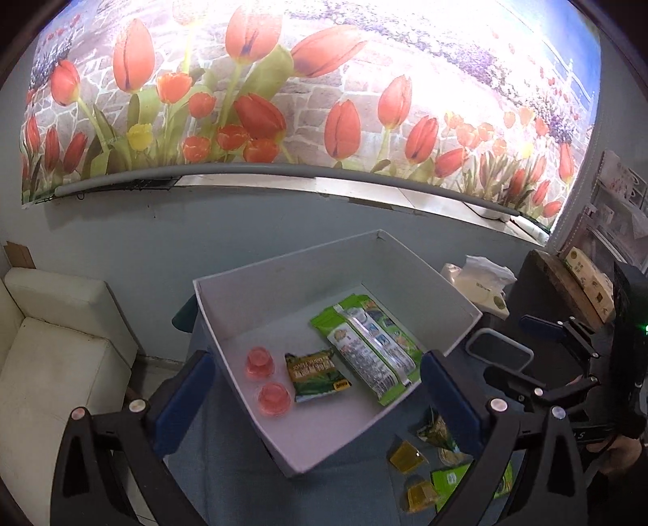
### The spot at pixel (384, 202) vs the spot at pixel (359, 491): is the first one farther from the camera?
yes

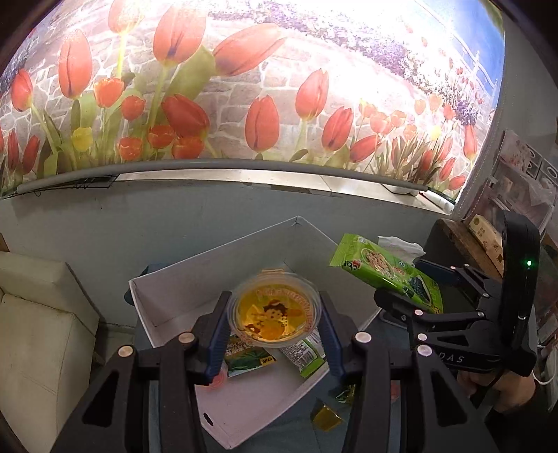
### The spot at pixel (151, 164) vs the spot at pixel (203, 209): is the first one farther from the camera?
no

